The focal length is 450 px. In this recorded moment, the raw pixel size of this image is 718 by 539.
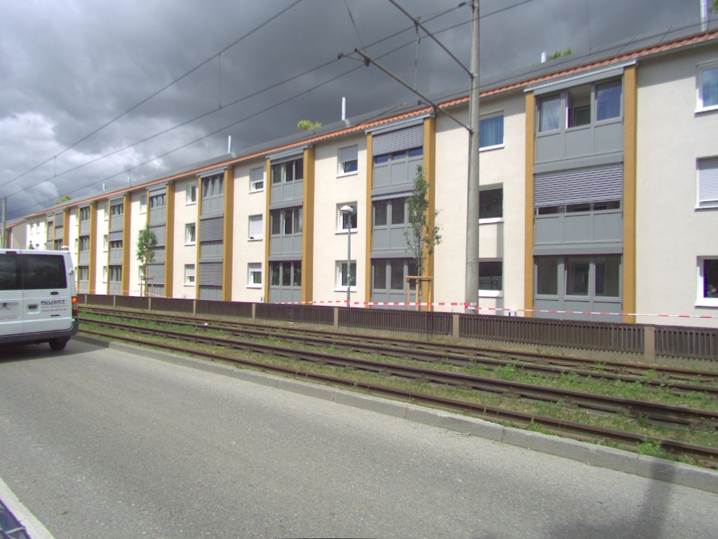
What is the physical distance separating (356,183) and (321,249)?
140 inches

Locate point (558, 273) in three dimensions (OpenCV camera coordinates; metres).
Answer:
(7.04, 0.13, 16.27)

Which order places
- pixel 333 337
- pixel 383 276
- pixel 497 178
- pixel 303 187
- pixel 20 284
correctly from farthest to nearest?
pixel 303 187 → pixel 383 276 → pixel 497 178 → pixel 333 337 → pixel 20 284

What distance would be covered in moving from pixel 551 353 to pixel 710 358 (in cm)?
262

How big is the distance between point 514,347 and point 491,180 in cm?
792

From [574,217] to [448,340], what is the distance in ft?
21.2

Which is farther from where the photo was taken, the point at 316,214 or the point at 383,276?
the point at 316,214

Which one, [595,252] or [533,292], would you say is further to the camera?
[533,292]

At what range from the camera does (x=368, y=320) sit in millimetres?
13063

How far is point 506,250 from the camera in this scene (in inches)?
639

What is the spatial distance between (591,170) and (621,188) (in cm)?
103

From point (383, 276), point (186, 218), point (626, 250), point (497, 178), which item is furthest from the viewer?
point (186, 218)

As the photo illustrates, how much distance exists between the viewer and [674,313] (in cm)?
1329

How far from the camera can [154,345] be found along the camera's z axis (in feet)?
35.8

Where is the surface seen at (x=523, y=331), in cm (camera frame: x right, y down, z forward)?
(372, 137, 1043)

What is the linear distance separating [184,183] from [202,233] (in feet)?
15.1

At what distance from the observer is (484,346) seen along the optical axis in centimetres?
1090

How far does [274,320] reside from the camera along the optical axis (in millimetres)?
15516

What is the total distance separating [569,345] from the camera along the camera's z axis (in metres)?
9.85

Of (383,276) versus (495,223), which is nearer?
(495,223)

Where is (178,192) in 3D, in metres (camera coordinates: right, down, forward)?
(-12.51, -5.13, 30.23)

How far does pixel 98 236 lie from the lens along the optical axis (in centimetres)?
3839

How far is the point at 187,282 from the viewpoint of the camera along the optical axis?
29670 mm
